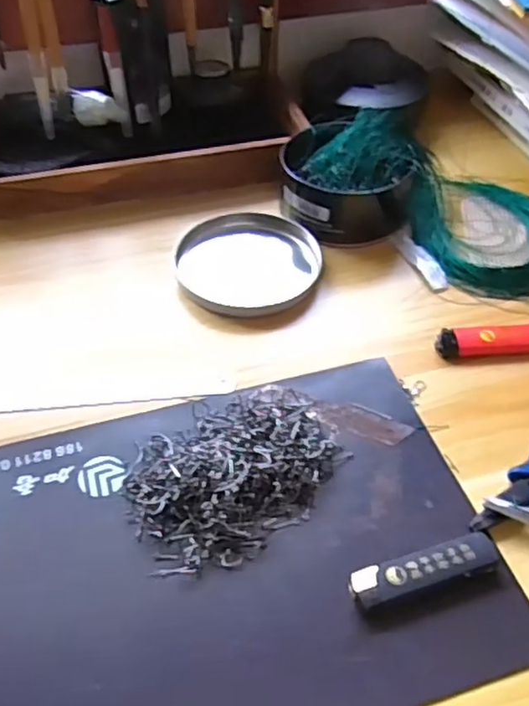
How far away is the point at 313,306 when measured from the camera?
486mm

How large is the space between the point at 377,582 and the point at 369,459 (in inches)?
3.17

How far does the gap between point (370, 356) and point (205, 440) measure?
0.448ft

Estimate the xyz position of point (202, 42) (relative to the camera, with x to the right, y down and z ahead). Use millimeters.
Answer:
(-55, -274, 570)

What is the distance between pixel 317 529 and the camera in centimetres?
36.1

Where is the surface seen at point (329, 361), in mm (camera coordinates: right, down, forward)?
(44, 6, 446)

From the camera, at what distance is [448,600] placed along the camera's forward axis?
0.333 metres

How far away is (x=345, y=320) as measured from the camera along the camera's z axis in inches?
18.58

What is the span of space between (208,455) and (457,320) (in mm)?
214

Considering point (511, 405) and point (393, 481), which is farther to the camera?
point (511, 405)

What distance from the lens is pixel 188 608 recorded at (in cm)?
33.3

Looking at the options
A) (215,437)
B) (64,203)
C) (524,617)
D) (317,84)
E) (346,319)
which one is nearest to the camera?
(524,617)

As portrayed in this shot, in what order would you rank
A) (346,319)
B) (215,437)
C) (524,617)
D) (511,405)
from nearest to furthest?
1. (524,617)
2. (215,437)
3. (511,405)
4. (346,319)

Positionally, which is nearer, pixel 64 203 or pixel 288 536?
pixel 288 536

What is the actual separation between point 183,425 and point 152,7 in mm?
396

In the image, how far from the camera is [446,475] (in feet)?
1.268

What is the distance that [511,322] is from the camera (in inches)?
18.48

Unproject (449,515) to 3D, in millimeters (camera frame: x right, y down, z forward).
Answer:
(102, 90, 366)

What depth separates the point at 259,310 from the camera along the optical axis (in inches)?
19.17

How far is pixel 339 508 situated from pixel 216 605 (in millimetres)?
85

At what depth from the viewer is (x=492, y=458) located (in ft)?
1.302

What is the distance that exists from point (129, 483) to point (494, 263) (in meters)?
0.323

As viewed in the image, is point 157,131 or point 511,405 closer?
point 511,405
